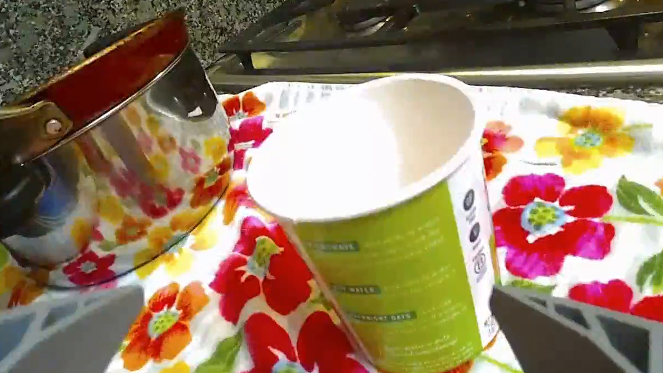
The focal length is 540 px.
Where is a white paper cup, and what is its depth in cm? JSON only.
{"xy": [381, 210], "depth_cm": 15.7}
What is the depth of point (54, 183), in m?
0.30
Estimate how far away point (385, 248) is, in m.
0.17
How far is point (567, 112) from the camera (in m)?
0.31
